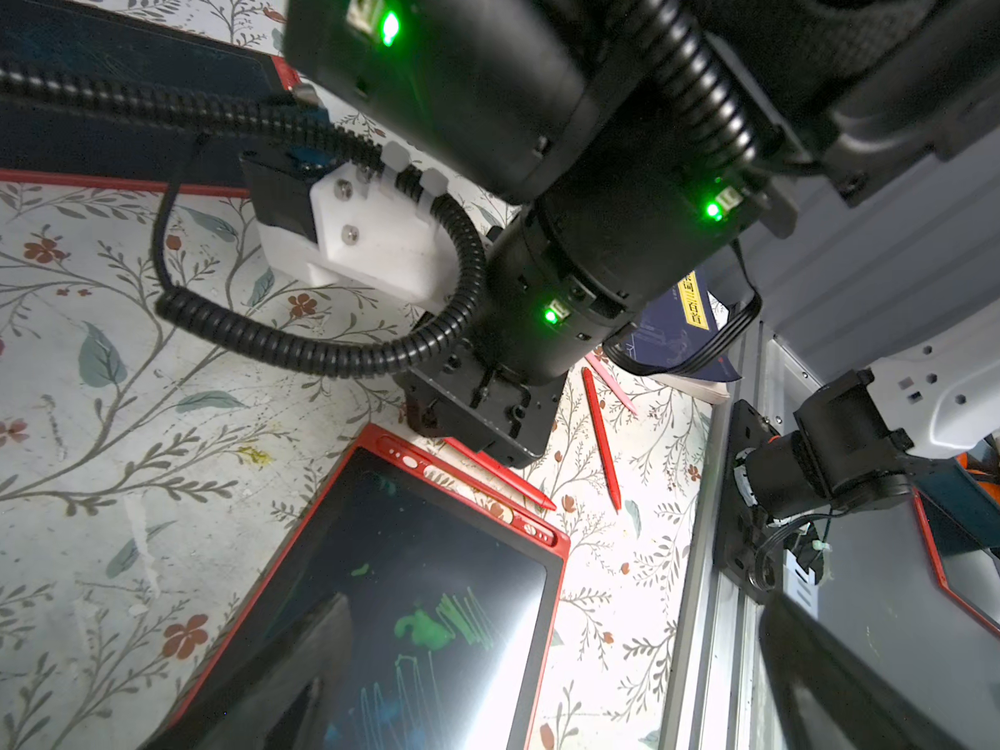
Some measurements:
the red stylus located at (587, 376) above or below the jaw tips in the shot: above
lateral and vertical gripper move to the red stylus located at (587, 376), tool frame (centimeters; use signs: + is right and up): [3, -7]
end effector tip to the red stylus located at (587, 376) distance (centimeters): 27
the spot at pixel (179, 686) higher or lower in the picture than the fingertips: lower
